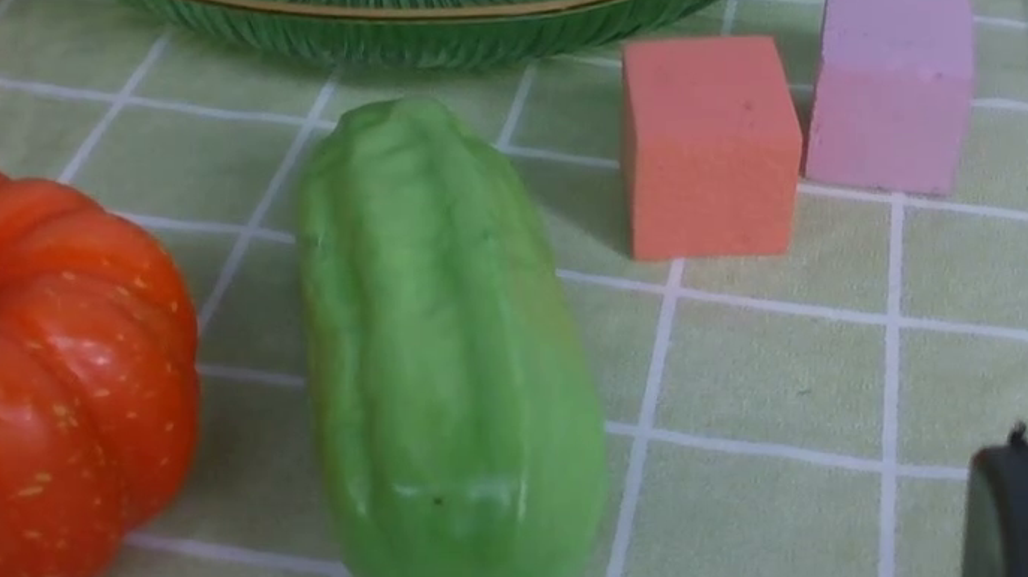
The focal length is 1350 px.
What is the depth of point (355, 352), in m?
0.230
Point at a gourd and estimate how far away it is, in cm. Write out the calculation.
Position in the image: (449, 377)
Edge pixels: (308, 387), (577, 333)
Size in pixels = sqrt((577 - 308)**2 + (387 - 333)**2) = 274 px
Real size ~ 4.7 cm
Distance = focal length * real size / size in pixels = 1350 * 4.7 / 274 = 23.2 cm
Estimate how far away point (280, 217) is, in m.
0.312
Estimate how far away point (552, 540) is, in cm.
21.9
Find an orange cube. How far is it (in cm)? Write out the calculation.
Position in the image: (716, 138)
Edge pixels: (707, 38), (716, 256)
Size in pixels = sqrt((716 - 707)**2 + (256 - 38)**2) = 218 px
Real size ~ 4.9 cm
Distance = focal length * real size / size in pixels = 1350 * 4.9 / 218 = 30.3 cm
